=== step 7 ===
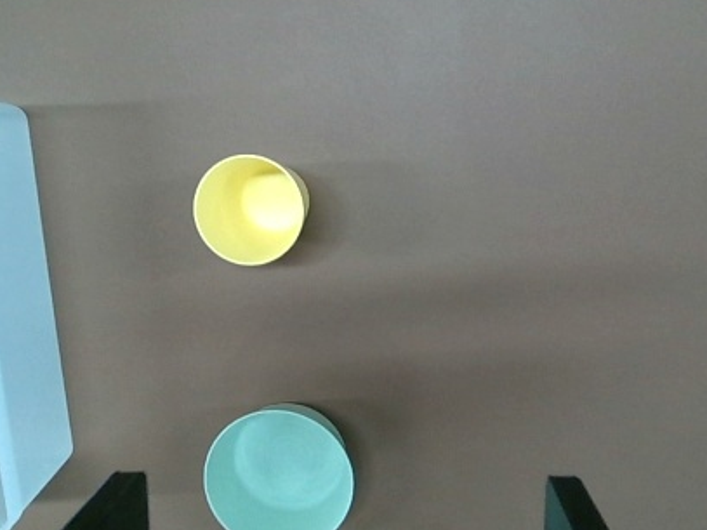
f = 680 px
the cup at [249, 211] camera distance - 54.0 cm
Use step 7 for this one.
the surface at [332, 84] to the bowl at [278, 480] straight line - 33.9 cm
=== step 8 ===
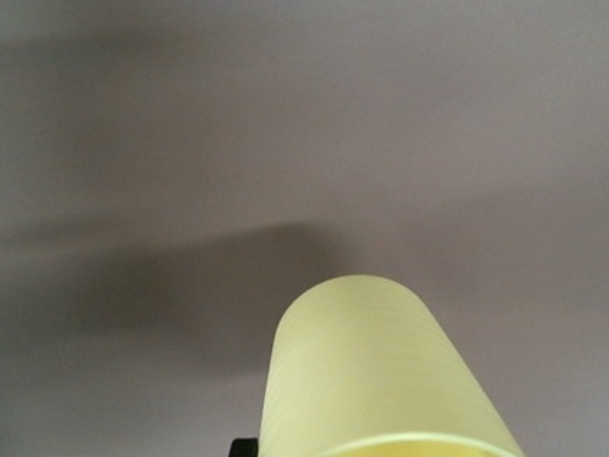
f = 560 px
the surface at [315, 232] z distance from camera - 25.8 cm
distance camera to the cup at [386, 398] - 13.1 cm
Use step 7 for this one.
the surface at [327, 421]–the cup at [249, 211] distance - 18.8 cm
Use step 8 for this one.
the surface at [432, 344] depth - 16.7 cm
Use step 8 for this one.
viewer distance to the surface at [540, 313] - 31.2 cm
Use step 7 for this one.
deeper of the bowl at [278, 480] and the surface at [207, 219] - the bowl at [278, 480]
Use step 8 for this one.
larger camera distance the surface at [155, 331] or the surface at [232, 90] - the surface at [155, 331]
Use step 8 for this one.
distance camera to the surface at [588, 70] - 24.6 cm
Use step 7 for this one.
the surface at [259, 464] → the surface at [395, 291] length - 19.4 cm
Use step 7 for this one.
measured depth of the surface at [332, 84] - 52.7 cm
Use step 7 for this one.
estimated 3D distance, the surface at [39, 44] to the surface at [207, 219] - 21.4 cm
